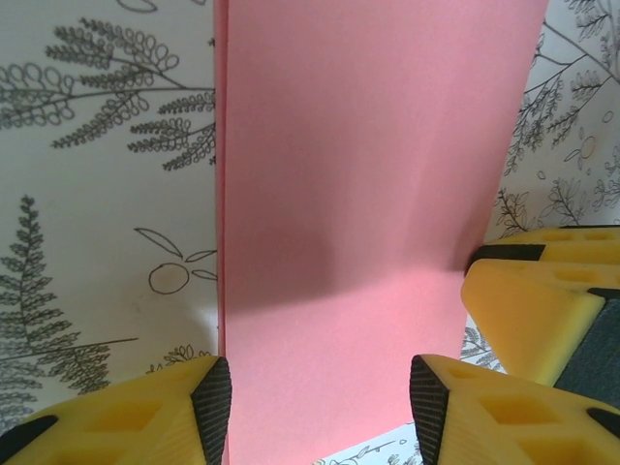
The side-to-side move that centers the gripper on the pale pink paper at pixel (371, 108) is 0.013 m to the right.
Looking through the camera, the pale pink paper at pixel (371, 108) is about 0.095 m away.
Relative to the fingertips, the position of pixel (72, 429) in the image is lower.
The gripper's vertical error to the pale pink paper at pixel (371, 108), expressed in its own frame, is 0.059 m up.
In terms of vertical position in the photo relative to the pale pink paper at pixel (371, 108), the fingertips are further down.
